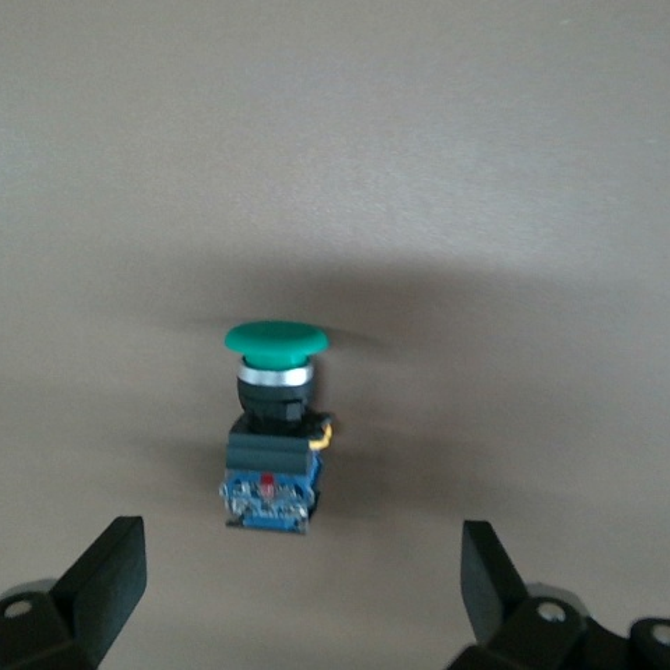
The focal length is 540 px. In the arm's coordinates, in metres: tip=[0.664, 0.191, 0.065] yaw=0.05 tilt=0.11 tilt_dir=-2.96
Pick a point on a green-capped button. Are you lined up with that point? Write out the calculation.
Green-capped button: pixel (274, 434)
Going straight down, the gripper lands at: (335, 455)
Gap right in the picture ~ -0.020 m
Gap up in the picture ~ 0.018 m
Picture right, in the arm's axes = (cos(yaw), sin(yaw)) = (cos(0.05), sin(0.05)) = (0.999, 0.050)
Picture up, in the arm's axes = (-sin(yaw), cos(yaw)) = (-0.050, 0.999)
Move = gap right * picture right + gap up * picture up = -0.020 * (0.999, 0.050) + 0.018 * (-0.050, 0.999) = (-0.021, 0.017) m
New position = tip + move = (0.664, 0.191) + (-0.021, 0.017) = (0.643, 0.208) m
Distance to move = sqrt((-0.021)**2 + 0.017**2) = 0.027 m
Lined up (within 0.02 m)? 0.027 >= 0.02, so no
